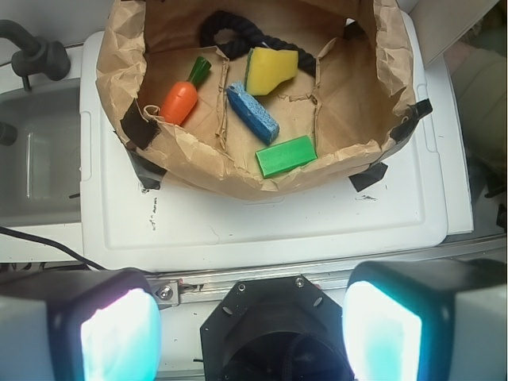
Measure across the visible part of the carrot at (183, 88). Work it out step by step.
Real size ≈ 2.8 cm
Edge pixels: (174, 83), (197, 97)
Size in pixels = sqrt((197 - 174)^2 + (97 - 83)^2) = 27 px
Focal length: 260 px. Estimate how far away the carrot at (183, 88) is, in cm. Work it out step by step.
Distance from the camera = focal length * real size / size in pixels = 260 * 2.8 / 27 = 27.0 cm
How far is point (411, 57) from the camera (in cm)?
19.7
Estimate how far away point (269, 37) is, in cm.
29.1
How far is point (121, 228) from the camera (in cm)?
29.2
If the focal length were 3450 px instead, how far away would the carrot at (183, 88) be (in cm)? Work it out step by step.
Distance from the camera = focal length * real size / size in pixels = 3450 * 2.8 / 27 = 357.8 cm
